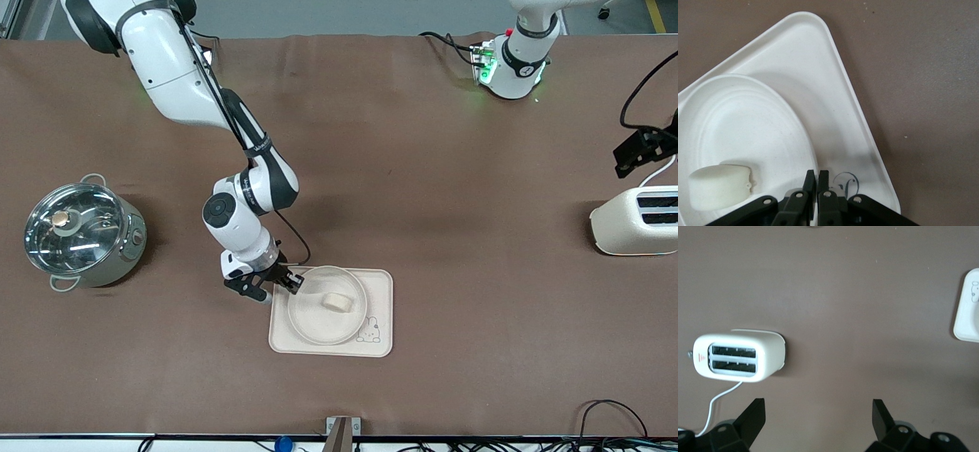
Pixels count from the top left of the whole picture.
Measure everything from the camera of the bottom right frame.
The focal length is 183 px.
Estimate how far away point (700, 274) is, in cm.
64.6
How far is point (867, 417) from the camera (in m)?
0.65
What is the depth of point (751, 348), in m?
0.50
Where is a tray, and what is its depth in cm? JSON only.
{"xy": [967, 315], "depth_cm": 57.1}
